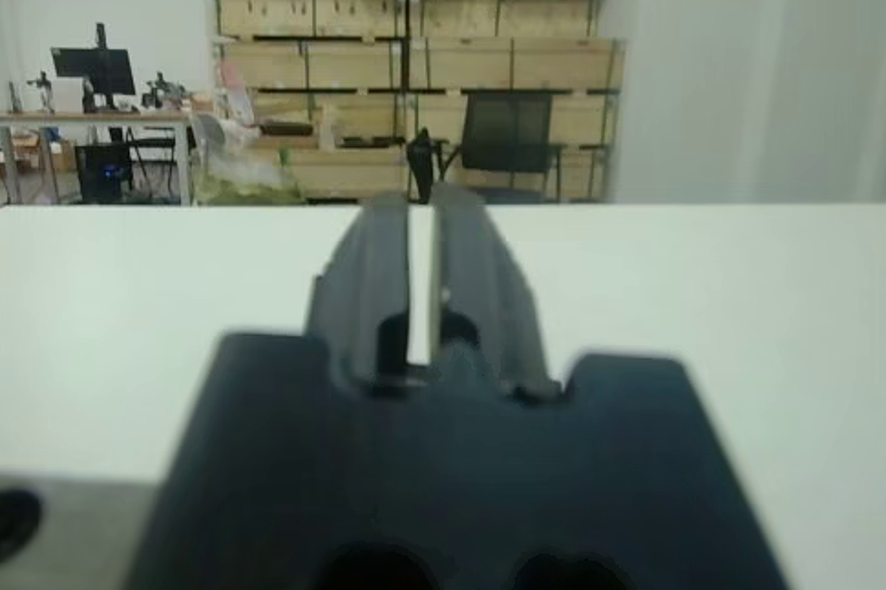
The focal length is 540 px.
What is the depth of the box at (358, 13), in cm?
272.6
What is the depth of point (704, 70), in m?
2.39
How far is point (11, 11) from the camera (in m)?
4.76
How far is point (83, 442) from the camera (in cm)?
21.9
